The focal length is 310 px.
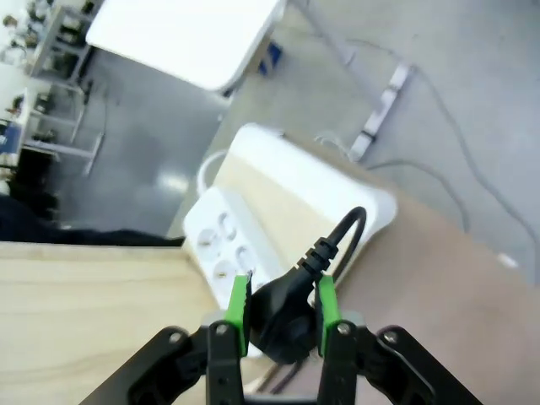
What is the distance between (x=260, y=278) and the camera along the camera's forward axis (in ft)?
0.923

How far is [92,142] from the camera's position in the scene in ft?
10.264

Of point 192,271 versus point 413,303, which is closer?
point 413,303

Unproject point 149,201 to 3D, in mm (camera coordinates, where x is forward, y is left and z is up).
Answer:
(2264, 945, 64)

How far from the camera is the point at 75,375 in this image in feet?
0.518

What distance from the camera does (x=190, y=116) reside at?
2.103m

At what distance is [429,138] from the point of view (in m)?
1.099

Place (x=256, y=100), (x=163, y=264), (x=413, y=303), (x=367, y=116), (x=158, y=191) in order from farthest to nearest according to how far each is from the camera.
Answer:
(x=158, y=191)
(x=256, y=100)
(x=367, y=116)
(x=163, y=264)
(x=413, y=303)

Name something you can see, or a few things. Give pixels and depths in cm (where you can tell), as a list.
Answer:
- cord [342,229]
- white power strip [223,241]: 31.3 cm

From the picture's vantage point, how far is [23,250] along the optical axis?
0.219 m

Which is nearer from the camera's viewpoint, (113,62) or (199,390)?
(199,390)

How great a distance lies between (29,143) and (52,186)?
182.9 cm

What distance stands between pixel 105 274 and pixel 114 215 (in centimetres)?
262.8

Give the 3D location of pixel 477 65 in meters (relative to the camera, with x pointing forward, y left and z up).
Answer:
(0.983, -0.881, 0.612)

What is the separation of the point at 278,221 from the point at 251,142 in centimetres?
10.1

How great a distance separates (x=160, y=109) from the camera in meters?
2.347

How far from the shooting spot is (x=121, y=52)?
2.506 feet

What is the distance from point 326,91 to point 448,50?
2.075ft
